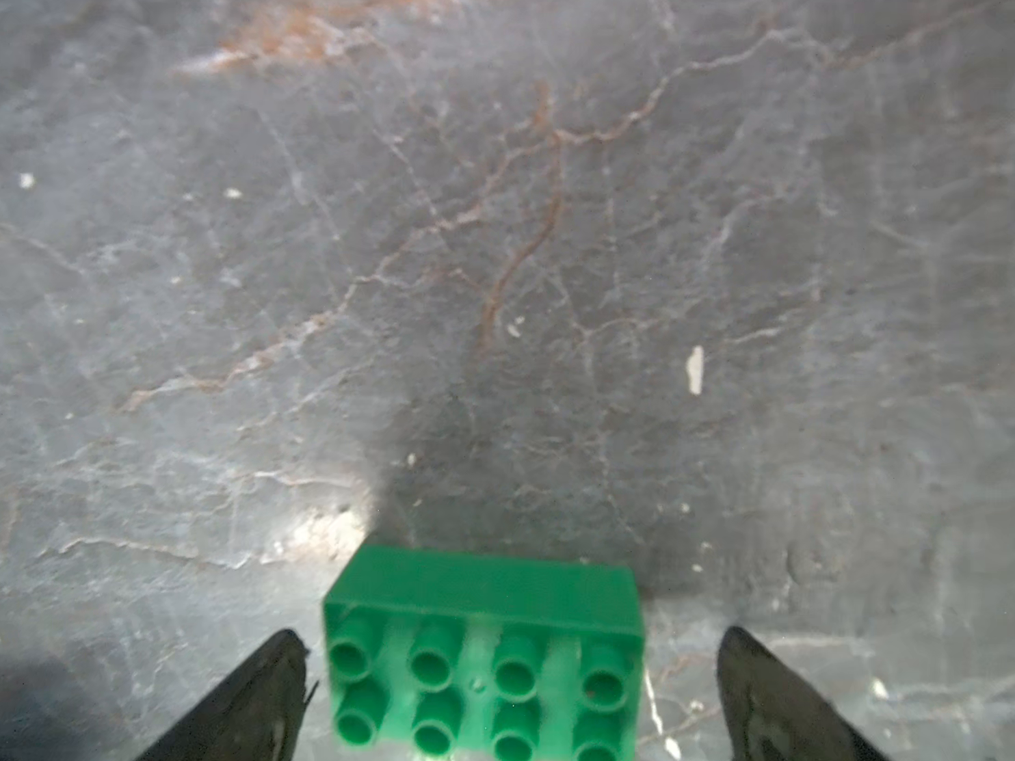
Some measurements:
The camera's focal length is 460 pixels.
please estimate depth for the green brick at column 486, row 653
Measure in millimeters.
89 millimeters or so.

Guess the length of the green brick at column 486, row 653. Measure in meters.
Approximately 0.060 meters.

